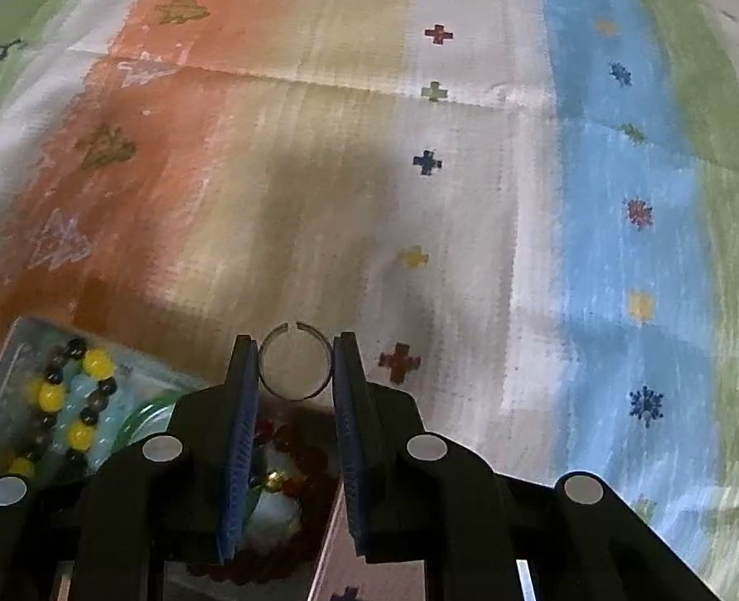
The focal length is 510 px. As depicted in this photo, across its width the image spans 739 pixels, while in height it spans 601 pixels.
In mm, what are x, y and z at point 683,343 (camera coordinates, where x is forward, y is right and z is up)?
(255, 183, -31)

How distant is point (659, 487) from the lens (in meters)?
0.22

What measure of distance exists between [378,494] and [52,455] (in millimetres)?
200

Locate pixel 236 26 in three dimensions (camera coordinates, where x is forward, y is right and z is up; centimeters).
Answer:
(31.4, -9.1, 19.3)

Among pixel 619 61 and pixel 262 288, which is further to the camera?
pixel 619 61

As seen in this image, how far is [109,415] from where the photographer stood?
8.54 inches

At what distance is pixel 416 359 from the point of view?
0.795 feet

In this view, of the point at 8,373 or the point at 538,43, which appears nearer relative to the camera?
the point at 8,373

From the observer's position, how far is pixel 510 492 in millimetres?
79

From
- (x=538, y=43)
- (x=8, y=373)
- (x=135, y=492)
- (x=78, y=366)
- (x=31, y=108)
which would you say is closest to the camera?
(x=135, y=492)

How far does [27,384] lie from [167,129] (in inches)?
6.84

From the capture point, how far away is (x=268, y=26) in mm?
315

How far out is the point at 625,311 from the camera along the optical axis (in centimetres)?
25.9

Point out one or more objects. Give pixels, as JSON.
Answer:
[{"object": "thin open wire ring", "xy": [297, 362]}, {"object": "yellow-and-dark bead strand", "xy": [72, 396]}]

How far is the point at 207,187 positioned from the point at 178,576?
8.01 inches

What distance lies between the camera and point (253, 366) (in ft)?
0.37

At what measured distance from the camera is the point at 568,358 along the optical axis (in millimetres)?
245

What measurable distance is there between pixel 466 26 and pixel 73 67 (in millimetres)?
287
